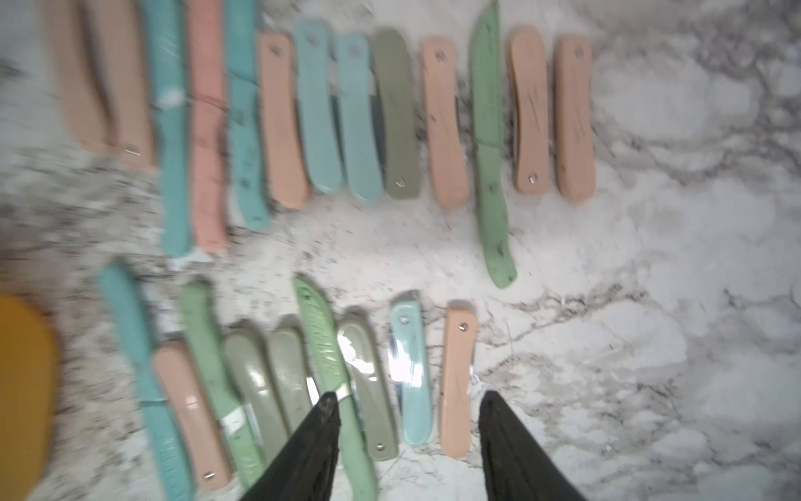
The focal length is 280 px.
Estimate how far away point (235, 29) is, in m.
0.17
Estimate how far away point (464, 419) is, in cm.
20.7
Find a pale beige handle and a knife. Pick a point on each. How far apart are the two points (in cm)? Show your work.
Pale beige handle: at (460, 319), depth ≈ 19.6 cm
Knife: at (485, 46), depth ≈ 18.2 cm
Offset across the image ≈ 16.9 cm
Depth offset = 19.6 − 18.2 = 1.4 cm
Total distance = √(offset across the image² + depth offset²) = √(16.9² + 1.4²) = 17.0 cm
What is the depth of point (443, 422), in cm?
20.6
